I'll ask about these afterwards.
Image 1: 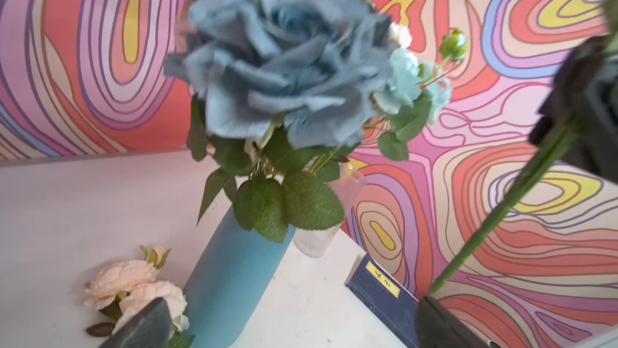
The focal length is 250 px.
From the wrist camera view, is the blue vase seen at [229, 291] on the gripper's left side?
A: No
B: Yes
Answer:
B
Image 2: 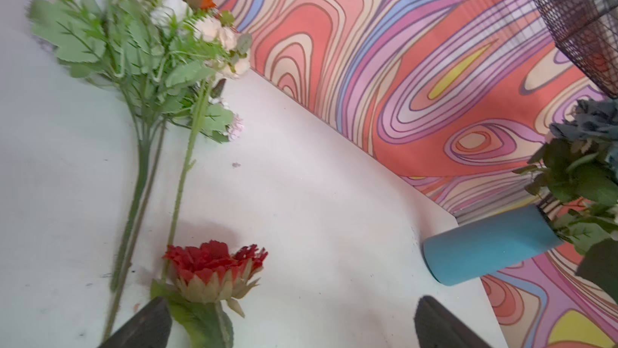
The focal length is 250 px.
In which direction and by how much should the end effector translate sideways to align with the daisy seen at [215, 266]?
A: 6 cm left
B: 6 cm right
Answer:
A
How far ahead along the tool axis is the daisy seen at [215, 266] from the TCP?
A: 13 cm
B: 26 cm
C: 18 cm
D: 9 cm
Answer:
D
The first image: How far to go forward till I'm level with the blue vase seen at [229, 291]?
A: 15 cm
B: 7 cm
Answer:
A
